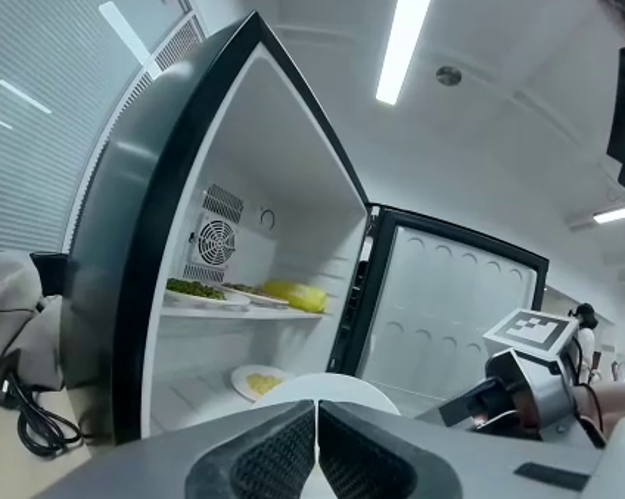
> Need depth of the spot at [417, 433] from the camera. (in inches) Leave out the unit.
2.3
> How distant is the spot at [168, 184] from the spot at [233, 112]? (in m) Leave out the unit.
0.169
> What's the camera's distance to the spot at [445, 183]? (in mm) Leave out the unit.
2701
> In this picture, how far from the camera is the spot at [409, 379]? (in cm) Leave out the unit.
37.5
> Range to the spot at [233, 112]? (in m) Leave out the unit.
0.242
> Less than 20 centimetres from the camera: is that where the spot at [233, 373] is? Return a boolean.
false
